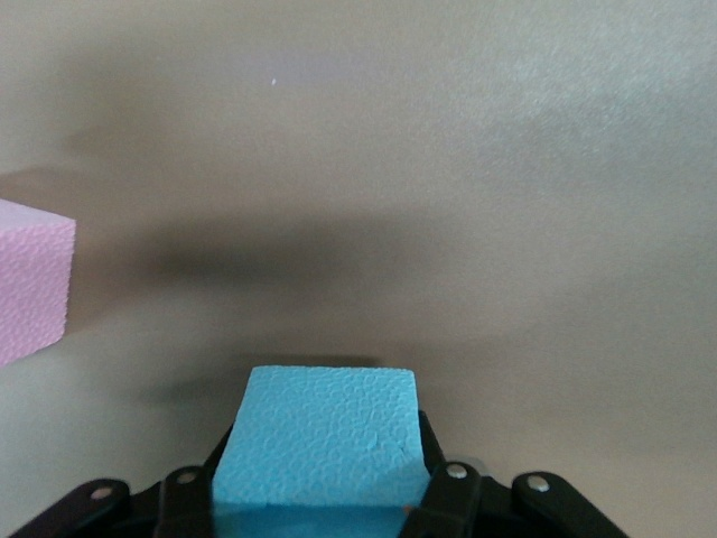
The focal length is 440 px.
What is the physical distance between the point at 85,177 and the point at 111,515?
0.145 metres

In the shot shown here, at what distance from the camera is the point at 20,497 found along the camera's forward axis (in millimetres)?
233

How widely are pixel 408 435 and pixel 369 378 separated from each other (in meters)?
0.030

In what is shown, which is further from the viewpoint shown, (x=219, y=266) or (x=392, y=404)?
(x=219, y=266)

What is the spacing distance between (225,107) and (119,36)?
0.168ft

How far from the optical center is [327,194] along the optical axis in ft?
0.573

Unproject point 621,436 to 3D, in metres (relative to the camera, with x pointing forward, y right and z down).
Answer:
(0.180, 0.109, 0.069)

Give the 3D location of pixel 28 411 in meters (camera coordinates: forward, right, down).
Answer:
(0.220, -0.170, 0.072)

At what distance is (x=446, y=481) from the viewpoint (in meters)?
0.109

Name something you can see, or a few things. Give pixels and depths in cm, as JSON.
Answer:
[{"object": "light blue foam cube", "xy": [318, 437], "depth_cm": 12.6}]

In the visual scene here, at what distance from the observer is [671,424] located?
17.6cm

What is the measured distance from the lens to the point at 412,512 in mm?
90

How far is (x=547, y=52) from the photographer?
6.03 inches

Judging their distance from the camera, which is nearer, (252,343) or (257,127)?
(257,127)

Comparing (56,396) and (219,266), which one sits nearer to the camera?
(219,266)

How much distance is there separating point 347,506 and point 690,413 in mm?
152

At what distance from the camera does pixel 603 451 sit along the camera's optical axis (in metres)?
0.182

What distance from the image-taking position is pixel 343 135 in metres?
0.169
